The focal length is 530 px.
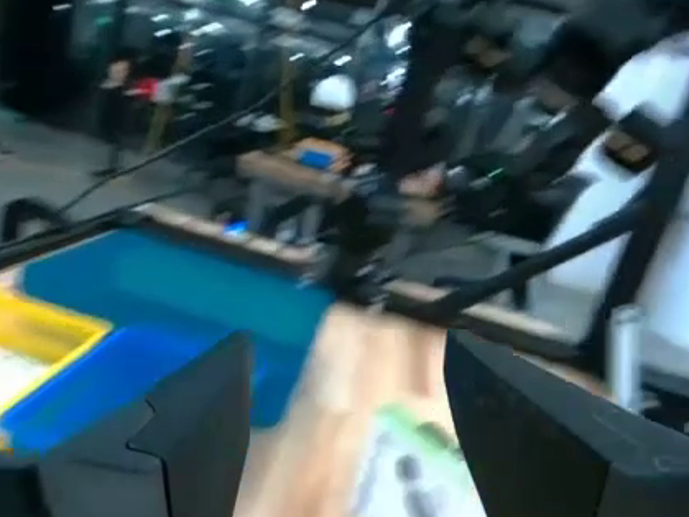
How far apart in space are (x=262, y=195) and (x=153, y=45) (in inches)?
100.00

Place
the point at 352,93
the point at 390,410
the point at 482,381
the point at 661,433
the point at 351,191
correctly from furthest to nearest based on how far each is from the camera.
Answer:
the point at 352,93, the point at 351,191, the point at 390,410, the point at 482,381, the point at 661,433

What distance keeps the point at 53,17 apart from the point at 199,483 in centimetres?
493.5

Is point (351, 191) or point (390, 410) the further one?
point (351, 191)

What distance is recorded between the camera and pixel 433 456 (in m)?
0.311

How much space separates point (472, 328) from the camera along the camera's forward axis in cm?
78.7

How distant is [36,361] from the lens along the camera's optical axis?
0.390 m

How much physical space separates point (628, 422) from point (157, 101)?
438.1cm

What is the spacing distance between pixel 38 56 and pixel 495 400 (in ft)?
16.236

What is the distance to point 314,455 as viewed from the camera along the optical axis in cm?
41.8

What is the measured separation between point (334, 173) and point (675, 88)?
1523mm

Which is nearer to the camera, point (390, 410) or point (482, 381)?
point (482, 381)

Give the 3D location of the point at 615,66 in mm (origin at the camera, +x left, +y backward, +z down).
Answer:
(-202, -413, -144)

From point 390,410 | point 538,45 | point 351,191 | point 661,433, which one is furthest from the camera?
point 351,191

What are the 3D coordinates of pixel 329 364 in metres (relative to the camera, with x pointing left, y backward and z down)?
(0.017, -0.579, 0.115)

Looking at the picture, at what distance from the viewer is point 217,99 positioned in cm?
394.9

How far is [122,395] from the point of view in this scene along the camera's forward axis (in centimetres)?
40.7

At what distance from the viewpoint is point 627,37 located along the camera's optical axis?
39.0 cm

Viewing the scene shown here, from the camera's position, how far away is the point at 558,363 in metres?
0.778

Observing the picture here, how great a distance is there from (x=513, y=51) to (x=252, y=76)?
147.26 inches

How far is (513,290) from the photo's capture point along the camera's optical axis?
77.6cm

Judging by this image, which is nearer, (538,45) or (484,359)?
(484,359)

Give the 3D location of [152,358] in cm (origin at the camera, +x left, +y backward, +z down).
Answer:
(15.0, -40.3, 7.7)
